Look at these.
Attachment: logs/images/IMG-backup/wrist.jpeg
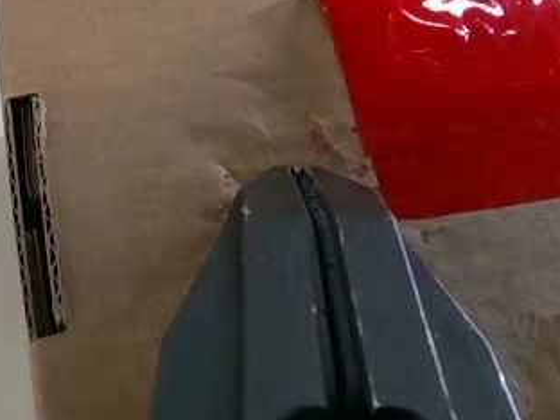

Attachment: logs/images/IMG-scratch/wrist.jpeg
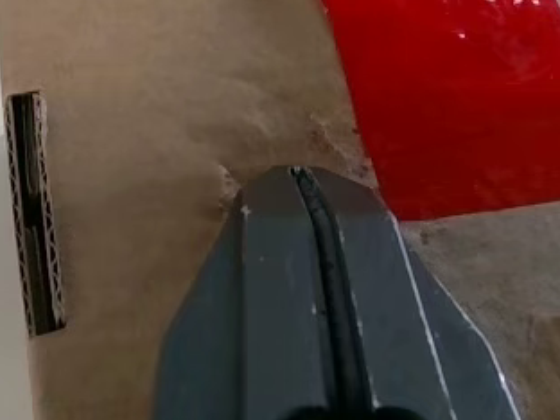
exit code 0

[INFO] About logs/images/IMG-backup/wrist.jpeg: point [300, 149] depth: 108 millimetres
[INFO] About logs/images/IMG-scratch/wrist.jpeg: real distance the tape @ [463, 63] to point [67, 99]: 67 millimetres
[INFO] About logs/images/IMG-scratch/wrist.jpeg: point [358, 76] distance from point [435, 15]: 21 millimetres
